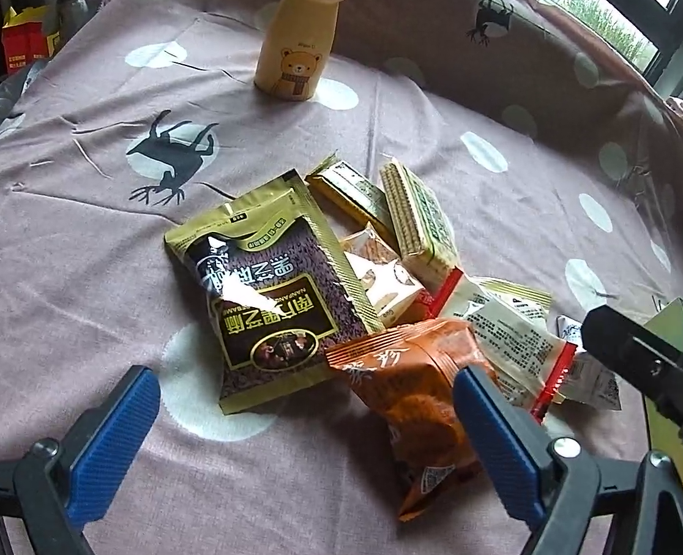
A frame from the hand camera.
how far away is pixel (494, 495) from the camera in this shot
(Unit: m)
0.174
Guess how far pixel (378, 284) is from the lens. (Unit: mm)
206
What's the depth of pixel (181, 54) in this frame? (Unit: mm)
327
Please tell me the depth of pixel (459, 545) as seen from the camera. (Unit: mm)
151
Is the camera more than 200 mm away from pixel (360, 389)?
No.
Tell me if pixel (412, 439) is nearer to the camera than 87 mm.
No.
